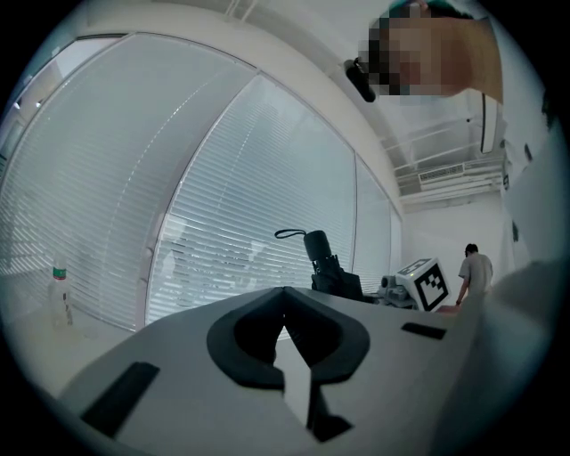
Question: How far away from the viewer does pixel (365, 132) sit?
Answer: Somewhere near 164.8 cm.

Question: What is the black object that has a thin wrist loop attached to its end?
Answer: A folded umbrella

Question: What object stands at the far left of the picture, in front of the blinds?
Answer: A plastic bottle

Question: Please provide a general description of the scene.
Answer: The photo is a fisheye view of a bright indoor room with large windows covered by blinds along the left side. Dark gripper jaws occupy the foreground, with a black folded object and a cube bearing a black-and-white marker beyond them. One person with a pixelated face is close to the camera at the upper right, while another stands in the background.

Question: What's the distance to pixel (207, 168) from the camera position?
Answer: Estimated at 43.8 cm.

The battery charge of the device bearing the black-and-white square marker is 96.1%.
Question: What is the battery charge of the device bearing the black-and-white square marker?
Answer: 96.1%

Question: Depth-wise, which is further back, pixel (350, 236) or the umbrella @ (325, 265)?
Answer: Pixel (350, 236) sits farther back.

